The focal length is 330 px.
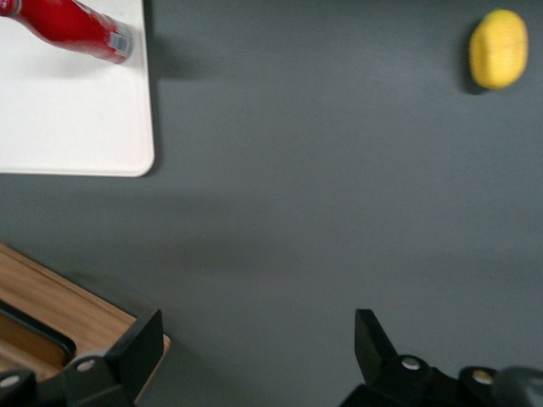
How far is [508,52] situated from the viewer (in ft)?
1.188

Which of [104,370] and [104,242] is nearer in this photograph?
[104,370]

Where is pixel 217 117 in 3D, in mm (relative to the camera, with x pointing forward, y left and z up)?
(448, 79, 119)

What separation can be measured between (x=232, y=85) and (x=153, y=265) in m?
0.299

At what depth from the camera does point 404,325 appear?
20.23 inches

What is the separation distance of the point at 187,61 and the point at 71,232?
1.043 feet

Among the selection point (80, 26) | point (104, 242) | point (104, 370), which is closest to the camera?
point (104, 370)

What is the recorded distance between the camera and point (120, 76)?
441 mm

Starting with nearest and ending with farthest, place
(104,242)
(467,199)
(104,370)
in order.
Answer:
1. (104,370)
2. (467,199)
3. (104,242)

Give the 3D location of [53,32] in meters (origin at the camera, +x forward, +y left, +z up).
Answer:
(0.315, 0.216, 0.167)

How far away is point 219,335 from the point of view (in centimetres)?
53.9

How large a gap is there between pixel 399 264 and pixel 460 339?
16.7 centimetres

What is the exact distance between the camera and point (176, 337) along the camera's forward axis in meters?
0.545

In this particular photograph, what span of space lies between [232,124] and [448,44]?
29.5 cm

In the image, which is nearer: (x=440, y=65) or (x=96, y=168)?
(x=440, y=65)

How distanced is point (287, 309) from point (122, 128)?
1.202ft

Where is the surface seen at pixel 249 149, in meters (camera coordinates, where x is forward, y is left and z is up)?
(0.457, 0.036, 0.076)

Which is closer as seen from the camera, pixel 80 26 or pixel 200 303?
pixel 80 26

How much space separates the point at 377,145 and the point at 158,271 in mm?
381

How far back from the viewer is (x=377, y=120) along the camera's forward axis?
437 mm

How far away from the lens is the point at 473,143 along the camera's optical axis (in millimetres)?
437

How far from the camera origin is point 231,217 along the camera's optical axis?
484 millimetres

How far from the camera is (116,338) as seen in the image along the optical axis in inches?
19.09
